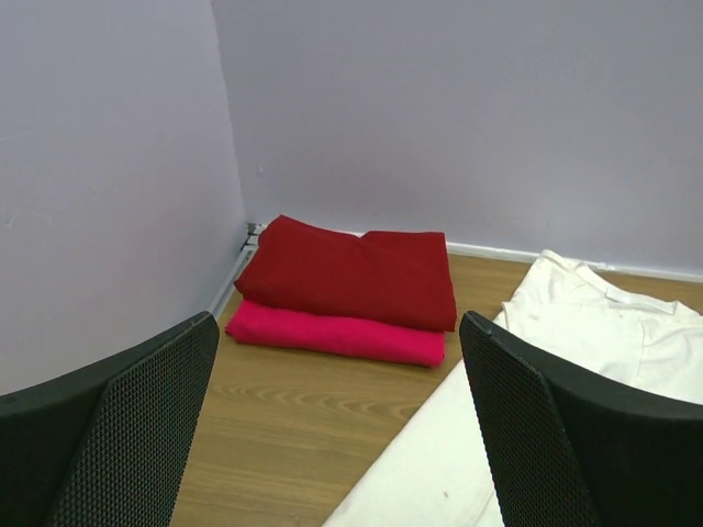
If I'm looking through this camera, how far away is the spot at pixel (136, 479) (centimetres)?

about 9.6 centimetres

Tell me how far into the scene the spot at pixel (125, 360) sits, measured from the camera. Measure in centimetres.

about 10.1 centimetres

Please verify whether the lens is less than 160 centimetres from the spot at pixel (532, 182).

yes

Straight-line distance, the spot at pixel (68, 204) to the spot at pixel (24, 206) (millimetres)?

about 43 millimetres

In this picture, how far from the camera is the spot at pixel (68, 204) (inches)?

about 14.4 inches

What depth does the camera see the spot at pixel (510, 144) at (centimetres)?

about 62.0 centimetres

